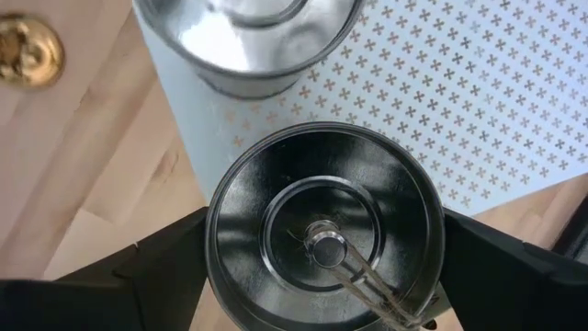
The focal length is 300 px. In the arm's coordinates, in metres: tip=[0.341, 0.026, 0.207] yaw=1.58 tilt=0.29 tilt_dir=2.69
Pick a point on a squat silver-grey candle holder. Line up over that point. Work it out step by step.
Squat silver-grey candle holder: at (327, 244)
Spot straight below the gripper: (319, 217)
Error right in the image ≈ -0.003 m
Error up in the image ≈ -0.001 m
Image right, in the arm's axes = (cos(yaw), sin(yaw)) = (cos(1.58), sin(1.58)) = (-0.009, 1.000)
Image up, in the arm's axes = (-sin(yaw), cos(yaw)) = (-1.000, -0.009)
Move = error right × image right + error up × image up = -0.003 × (-0.009, 1.000) + (-0.001) × (-1.000, -0.009) = (0.001, -0.003) m
New position = tip + move = (0.341, 0.026) + (0.001, -0.003) = (0.342, 0.023) m
Distance to move = √(0.001² + (-0.003)²) = 0.003 m
Lined up already (within 0.02 m)? 0.003 < 0.02, so yes
